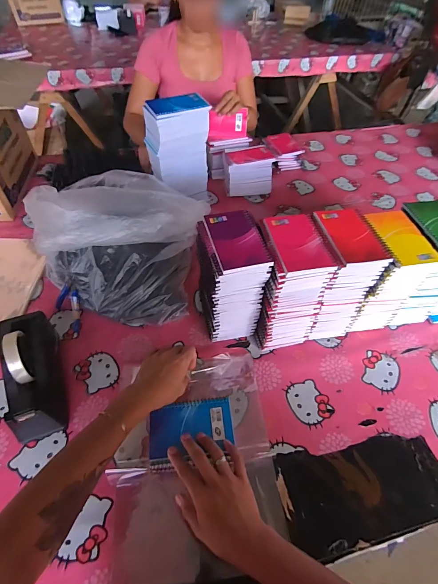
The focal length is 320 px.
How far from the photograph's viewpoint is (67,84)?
182.0 centimetres

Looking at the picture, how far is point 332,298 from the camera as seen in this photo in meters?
0.584

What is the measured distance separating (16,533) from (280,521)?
1.201 feet

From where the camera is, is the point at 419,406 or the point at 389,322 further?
the point at 389,322

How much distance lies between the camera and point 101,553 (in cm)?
45.9

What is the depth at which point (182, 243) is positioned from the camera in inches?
27.82

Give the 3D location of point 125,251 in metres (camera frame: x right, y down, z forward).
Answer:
(-0.189, -0.082, 0.648)

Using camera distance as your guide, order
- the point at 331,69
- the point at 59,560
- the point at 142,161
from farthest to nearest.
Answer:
the point at 331,69, the point at 142,161, the point at 59,560

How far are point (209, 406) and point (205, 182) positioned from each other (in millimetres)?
644

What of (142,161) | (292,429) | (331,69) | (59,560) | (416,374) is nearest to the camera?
(59,560)

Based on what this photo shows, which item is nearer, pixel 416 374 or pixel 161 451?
pixel 161 451

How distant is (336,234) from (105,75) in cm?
195.0

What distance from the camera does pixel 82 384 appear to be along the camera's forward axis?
2.017 feet

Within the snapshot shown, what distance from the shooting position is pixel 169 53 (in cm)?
110.1

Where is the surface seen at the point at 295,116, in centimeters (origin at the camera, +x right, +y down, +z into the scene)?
(60.6, -138.6, 252.5)

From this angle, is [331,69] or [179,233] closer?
[179,233]

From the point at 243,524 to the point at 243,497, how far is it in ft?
0.097

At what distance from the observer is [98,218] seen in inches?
22.97

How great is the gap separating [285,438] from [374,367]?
24.5cm

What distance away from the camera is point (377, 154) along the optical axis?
124.8 cm

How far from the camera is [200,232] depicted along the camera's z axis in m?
0.555

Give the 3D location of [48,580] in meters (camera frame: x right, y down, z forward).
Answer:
(-0.235, 0.396, 0.439)

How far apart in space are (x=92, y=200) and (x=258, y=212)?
0.543 meters
